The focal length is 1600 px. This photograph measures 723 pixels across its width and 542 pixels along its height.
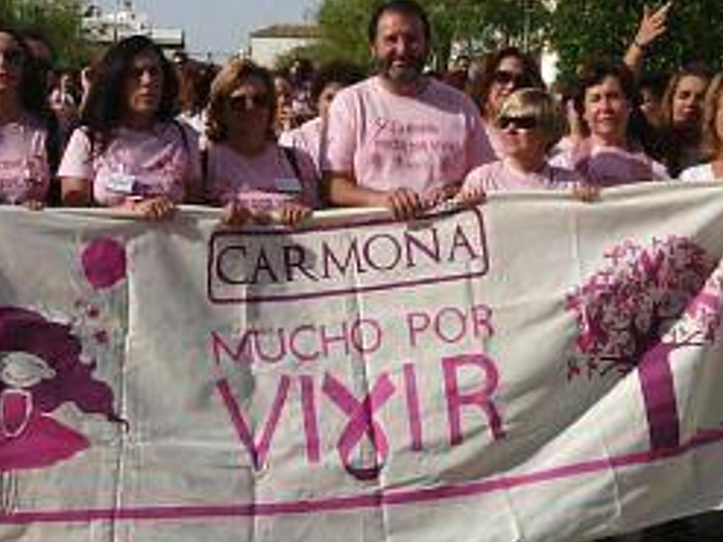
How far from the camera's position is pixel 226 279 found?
17.8 ft

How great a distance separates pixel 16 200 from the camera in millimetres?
5548

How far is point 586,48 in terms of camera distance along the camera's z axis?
35.6 metres

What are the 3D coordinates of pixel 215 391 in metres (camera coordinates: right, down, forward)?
(-0.49, 0.40, 5.39)

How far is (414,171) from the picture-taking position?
5805 mm

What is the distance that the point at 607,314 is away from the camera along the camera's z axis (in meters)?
5.57

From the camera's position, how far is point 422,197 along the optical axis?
18.2 ft

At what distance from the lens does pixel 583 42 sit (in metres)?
35.6

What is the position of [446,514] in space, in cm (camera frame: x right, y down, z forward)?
(29, 82, 543)

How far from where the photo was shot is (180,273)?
541 centimetres

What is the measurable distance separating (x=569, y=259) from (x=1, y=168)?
200 centimetres

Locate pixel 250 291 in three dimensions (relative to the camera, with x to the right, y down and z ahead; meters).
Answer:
(-0.38, 0.07, 5.44)

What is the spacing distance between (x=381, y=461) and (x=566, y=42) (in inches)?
1259

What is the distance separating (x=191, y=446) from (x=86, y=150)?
3.50 feet

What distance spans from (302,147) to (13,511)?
6.26ft

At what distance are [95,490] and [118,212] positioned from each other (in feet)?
3.01

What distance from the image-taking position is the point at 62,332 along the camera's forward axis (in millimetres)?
5366

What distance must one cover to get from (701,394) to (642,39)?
7.90 ft
